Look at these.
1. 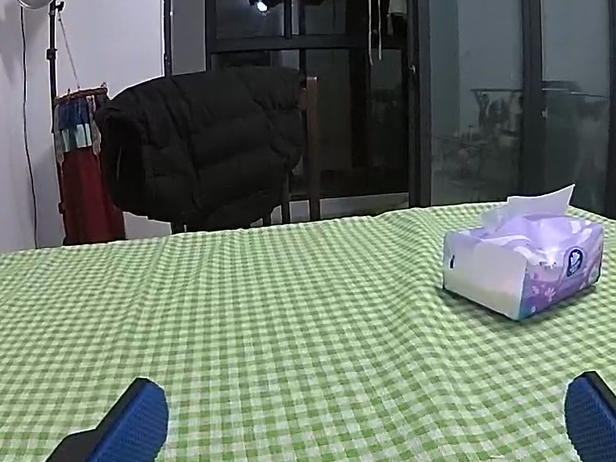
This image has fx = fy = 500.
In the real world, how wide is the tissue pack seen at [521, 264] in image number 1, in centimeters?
about 10.1 centimetres
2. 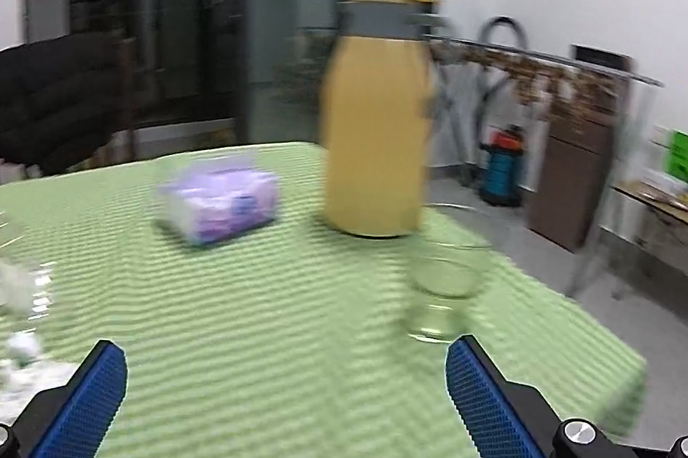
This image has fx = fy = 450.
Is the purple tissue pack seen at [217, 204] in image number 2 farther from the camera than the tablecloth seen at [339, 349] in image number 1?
yes
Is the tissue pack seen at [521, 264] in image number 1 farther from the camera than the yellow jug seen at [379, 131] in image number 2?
no
